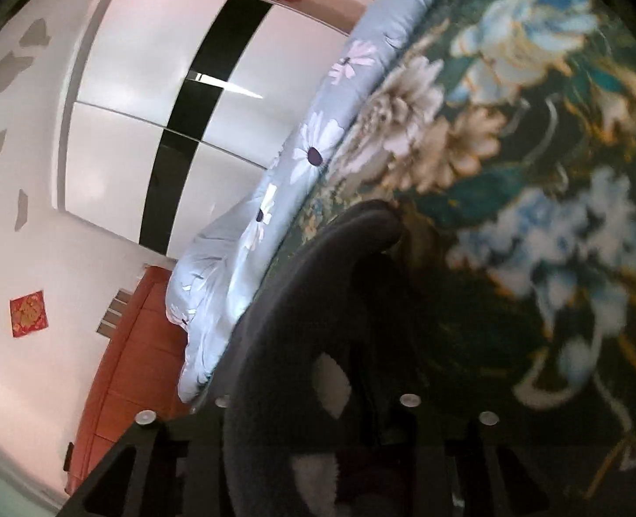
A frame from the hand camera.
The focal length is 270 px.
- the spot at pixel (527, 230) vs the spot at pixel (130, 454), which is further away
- the spot at pixel (527, 230)
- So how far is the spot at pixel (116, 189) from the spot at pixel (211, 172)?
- 82.7 cm
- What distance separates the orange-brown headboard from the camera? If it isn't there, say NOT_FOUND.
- 110.1 cm
